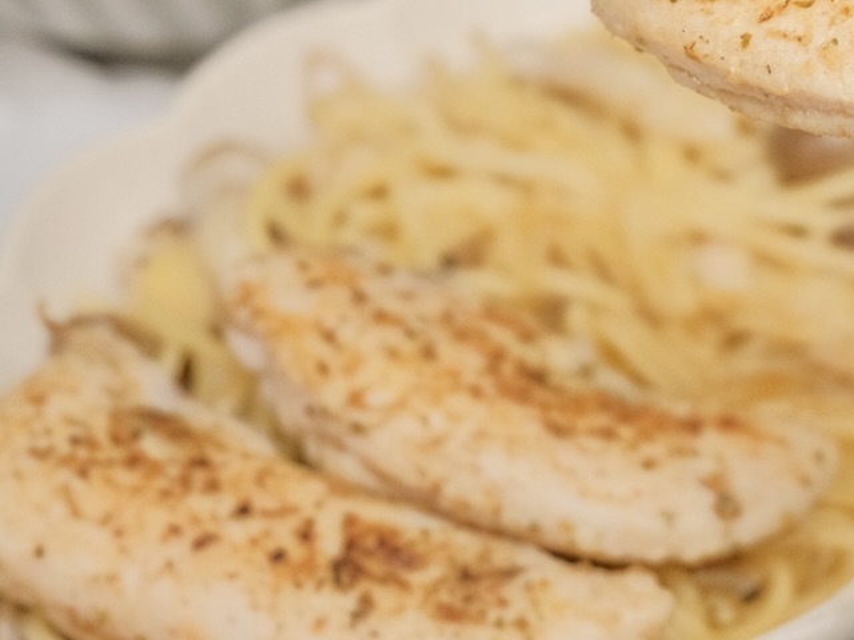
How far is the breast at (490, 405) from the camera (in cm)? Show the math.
Edges: (224, 297), (799, 517)
Actual size: about 9.5 cm
Size in pixels = sqrt((799 - 224)^2 + (517 - 297)^2) = 616 px
Focal length: about 3250 px
Depth = focal length * actual size / size in pixels = 3250 * 9.5 / 616 = 50.1 cm
